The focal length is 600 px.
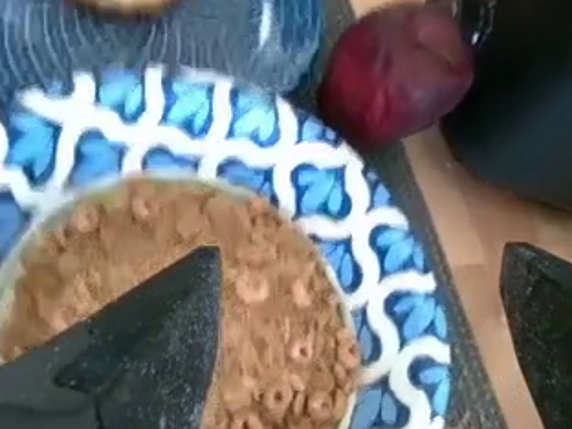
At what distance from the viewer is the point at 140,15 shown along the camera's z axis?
0.876 ft

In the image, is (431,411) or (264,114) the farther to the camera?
(264,114)

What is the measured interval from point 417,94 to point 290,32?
0.08 m

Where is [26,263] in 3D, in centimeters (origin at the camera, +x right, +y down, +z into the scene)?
(-8.6, 1.6, 20.2)

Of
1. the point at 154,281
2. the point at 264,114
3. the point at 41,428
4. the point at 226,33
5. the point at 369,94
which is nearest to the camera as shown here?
the point at 41,428

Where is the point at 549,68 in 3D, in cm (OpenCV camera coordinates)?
(12.5, -6.9, 27.3)

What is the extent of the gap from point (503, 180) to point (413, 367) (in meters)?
0.15

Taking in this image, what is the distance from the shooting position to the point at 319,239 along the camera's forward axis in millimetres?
249

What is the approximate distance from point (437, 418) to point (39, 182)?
15.4cm

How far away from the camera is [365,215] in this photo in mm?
237

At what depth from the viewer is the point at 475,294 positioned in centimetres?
29.3

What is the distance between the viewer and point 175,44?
0.882 feet

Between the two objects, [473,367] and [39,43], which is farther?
[473,367]

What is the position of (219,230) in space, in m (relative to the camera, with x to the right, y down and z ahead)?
(-0.025, 0.006, 0.228)

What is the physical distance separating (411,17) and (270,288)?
135mm

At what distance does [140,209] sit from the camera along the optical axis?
0.720 ft

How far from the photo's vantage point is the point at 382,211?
0.23m

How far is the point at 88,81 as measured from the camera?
203mm

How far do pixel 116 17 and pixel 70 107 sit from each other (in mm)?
82

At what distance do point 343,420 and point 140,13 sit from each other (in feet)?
0.63

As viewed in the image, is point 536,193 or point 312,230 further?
point 536,193

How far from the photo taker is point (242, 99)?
0.756 feet

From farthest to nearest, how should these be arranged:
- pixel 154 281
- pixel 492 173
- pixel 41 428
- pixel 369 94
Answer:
1. pixel 492 173
2. pixel 369 94
3. pixel 154 281
4. pixel 41 428
